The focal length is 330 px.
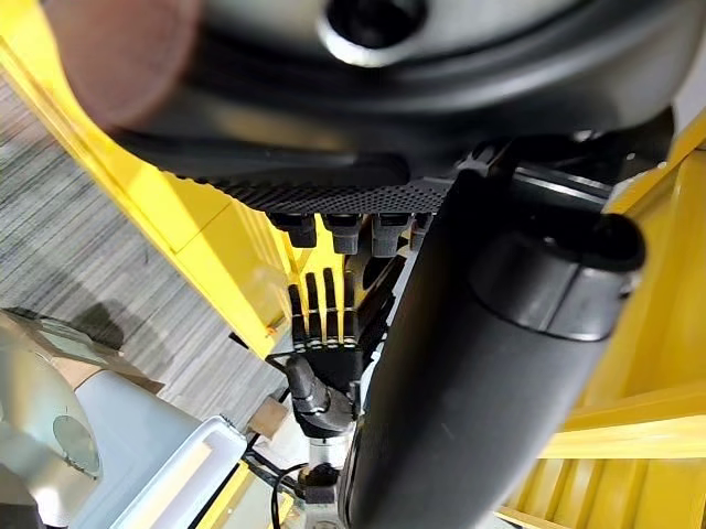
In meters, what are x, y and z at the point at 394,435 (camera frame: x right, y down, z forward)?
(0.006, 0.038, 0.080)

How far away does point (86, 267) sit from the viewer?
0.826 metres

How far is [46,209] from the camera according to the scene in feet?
2.321

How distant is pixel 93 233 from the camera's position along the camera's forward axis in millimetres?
807

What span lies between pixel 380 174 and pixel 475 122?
26mm

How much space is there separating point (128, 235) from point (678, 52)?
1090 mm

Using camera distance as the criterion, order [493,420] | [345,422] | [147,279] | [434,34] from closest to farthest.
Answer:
[434,34], [493,420], [345,422], [147,279]

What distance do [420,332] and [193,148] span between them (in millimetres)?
60

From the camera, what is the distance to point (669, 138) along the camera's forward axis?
5.1cm

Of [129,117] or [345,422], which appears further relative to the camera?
[345,422]

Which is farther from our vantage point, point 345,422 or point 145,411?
point 145,411

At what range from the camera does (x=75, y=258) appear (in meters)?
0.795

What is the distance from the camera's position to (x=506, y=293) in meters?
0.053

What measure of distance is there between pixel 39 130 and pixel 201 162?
0.863 meters

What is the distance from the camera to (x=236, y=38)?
0.050 m

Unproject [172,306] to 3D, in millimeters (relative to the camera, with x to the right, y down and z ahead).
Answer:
(-670, 99, 1147)

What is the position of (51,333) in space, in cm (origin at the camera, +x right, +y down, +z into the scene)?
(-71.5, 12.5, 75.3)

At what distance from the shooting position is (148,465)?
0.642 meters

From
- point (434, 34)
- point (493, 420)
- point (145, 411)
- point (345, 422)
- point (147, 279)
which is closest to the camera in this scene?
point (434, 34)

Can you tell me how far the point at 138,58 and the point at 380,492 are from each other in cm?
10.9

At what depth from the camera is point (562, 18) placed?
1.56 inches

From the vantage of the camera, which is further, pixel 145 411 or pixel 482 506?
pixel 145 411

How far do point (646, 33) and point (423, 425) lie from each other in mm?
71
